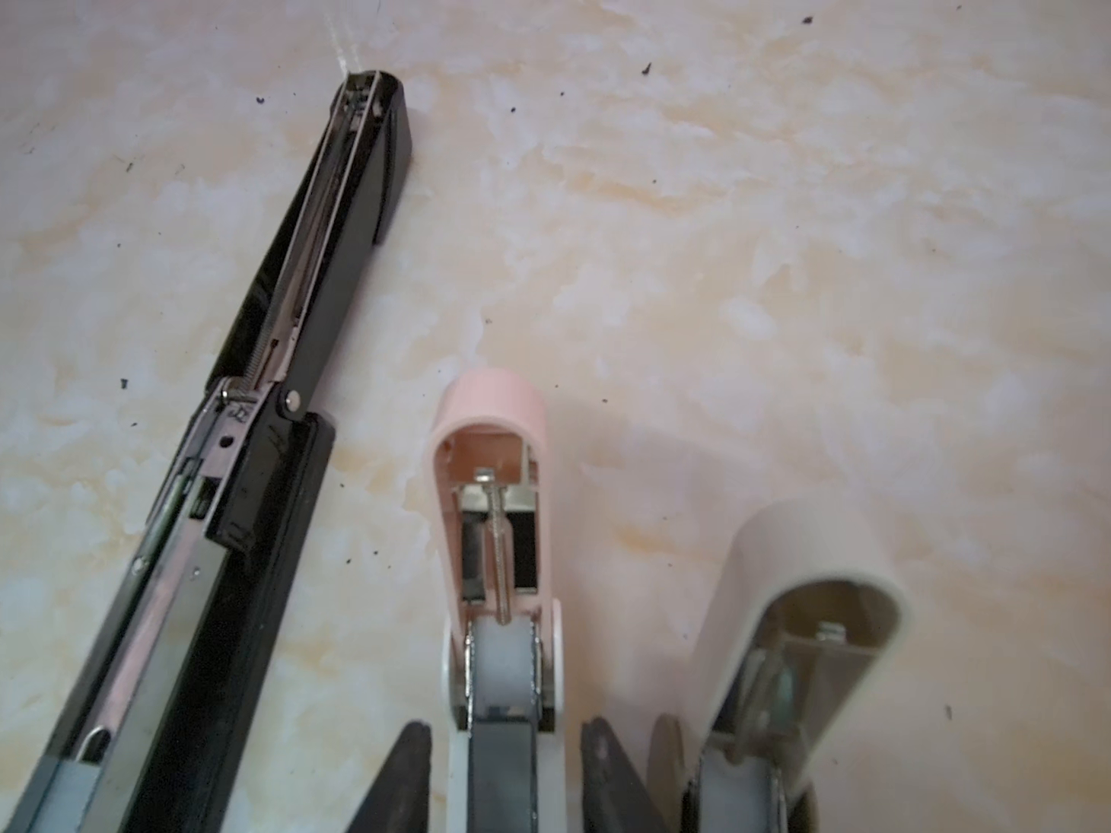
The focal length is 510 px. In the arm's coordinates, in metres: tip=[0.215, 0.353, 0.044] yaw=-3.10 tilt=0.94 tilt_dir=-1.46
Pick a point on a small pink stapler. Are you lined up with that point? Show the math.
Small pink stapler: pixel (513, 689)
Spot straight below the gripper: (505, 747)
Error right in the image ≈ 0.002 m
Error up in the image ≈ 0.011 m
Image right, in the arm's axes = (cos(yaw), sin(yaw)) = (cos(-3.10), sin(-3.10)) = (-0.999, -0.042)
Image up, in the arm's axes = (-sin(yaw), cos(yaw)) = (0.042, -0.999)
Move = error right * image right + error up * image up = 0.002 * (-0.999, -0.042) + 0.011 * (0.042, -0.999) = (-0.002, -0.011) m
New position = tip + move = (0.215, 0.353) + (-0.002, -0.011) = (0.213, 0.342) m
Distance to move = sqrt((-0.002)^2 + (-0.011)^2) = 0.011 m
Lined up (within 0.02 m)? 0.011 < 0.02, so yes
